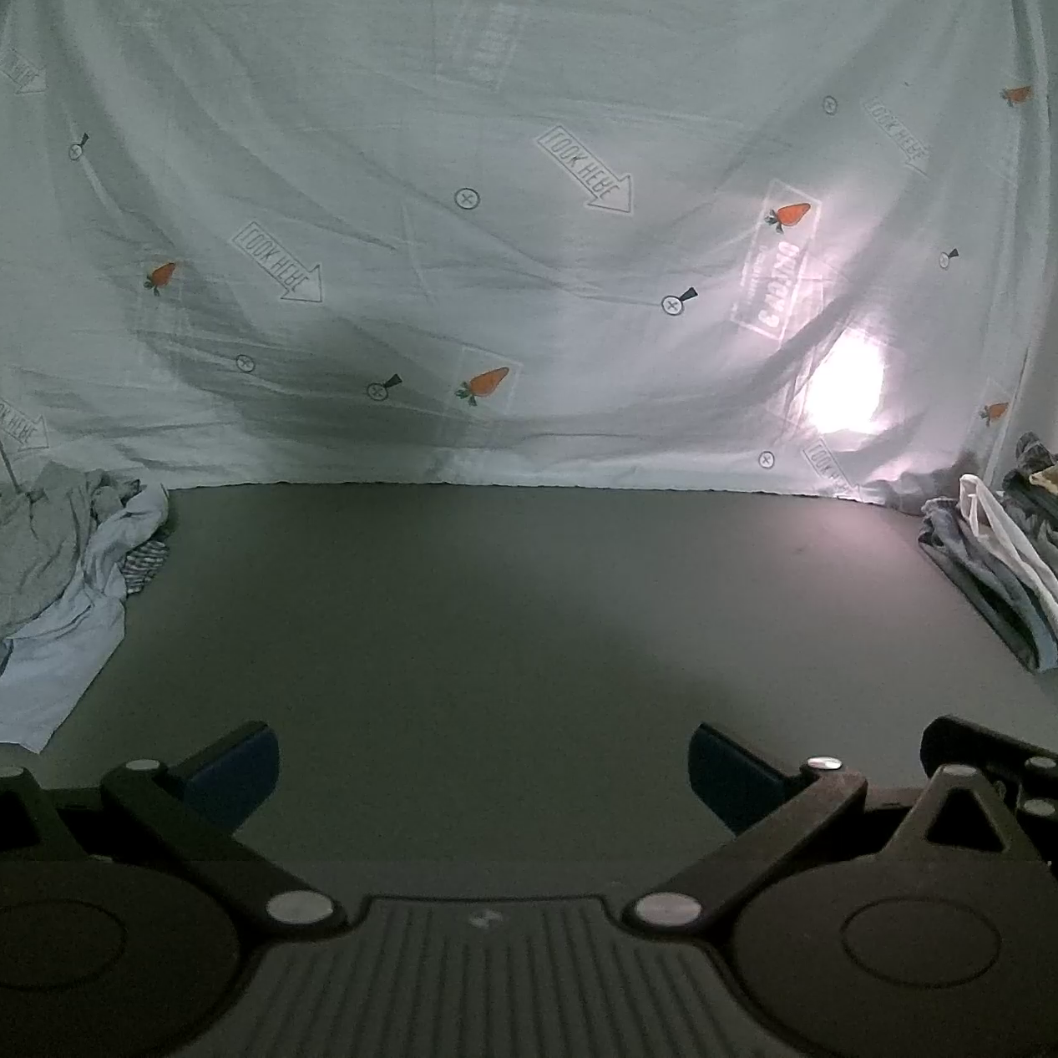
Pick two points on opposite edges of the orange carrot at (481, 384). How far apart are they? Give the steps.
Actual span ≈ 6.9 cm
Endpoints: (463, 398), (507, 367)
Span in pixels = √((507 - 463)² + (398 - 367)²) = 54 px
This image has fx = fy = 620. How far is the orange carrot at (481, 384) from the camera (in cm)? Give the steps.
Depth = focal length × actual span / span in pixels = 620 × 6.9 / 54 = 79.2 cm
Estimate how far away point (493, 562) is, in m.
0.668
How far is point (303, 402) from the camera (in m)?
0.776
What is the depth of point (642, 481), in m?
0.845
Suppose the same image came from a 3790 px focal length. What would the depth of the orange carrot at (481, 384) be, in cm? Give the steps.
Depth = focal length × actual span / span in pixels = 3790 × 6.9 / 54 = 484.3 cm
